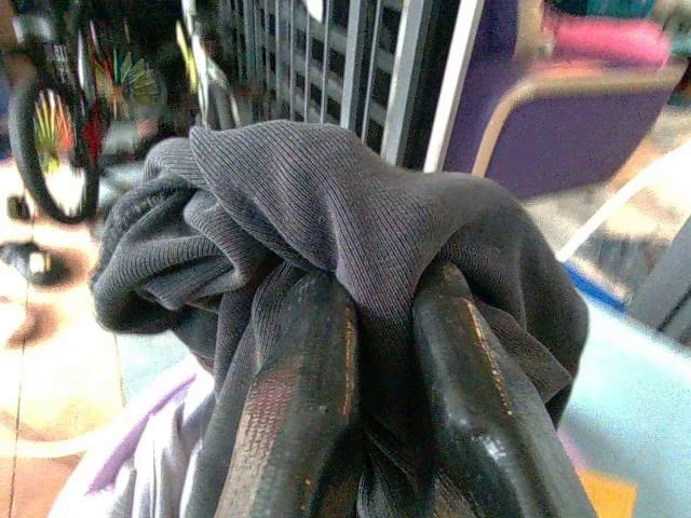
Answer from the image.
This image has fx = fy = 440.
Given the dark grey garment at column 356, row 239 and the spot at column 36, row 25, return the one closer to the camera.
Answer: dark grey garment at column 356, row 239
